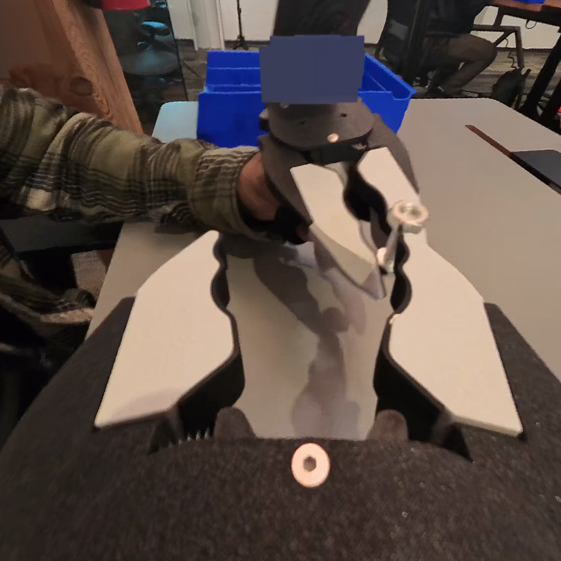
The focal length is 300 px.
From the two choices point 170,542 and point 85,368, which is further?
point 85,368

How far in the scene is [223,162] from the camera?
0.867 ft

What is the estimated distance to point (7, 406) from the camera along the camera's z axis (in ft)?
0.876

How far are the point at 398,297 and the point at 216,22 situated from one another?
500.7 centimetres

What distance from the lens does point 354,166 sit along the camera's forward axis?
20.1 centimetres

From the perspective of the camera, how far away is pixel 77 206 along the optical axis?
1.157 feet

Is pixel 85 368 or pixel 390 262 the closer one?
pixel 85 368

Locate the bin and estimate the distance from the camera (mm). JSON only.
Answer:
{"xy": [225, 112], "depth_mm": 371}

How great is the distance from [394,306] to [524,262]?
0.301 meters

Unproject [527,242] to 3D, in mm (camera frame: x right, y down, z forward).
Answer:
(292, -45, 324)

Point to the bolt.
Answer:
(391, 242)

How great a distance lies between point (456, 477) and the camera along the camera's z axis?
0.048 meters

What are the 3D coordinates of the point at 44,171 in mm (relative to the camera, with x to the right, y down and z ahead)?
(-235, -113, 327)

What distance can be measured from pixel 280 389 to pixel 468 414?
18.1 cm

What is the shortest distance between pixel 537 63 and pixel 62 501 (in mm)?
6394

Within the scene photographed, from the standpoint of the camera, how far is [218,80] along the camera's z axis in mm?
516

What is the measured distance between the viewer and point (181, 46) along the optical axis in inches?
151.52

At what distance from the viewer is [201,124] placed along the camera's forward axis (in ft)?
1.258

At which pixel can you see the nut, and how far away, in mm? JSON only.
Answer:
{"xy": [407, 214], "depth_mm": 138}

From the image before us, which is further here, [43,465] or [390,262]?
[390,262]
